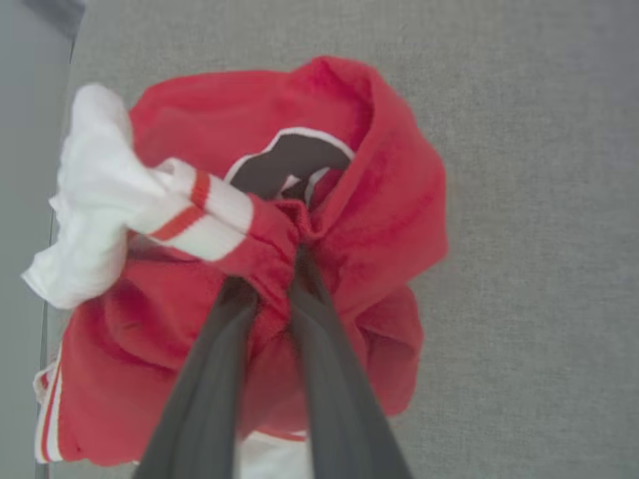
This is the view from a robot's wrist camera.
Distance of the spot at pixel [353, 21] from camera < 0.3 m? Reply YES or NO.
YES
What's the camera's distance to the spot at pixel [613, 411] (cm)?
18 cm
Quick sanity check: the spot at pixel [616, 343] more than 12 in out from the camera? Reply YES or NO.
NO
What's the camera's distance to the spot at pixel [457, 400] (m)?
0.18 m
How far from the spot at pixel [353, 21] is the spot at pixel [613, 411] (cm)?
26 cm
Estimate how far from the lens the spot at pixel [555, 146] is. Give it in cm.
18 cm
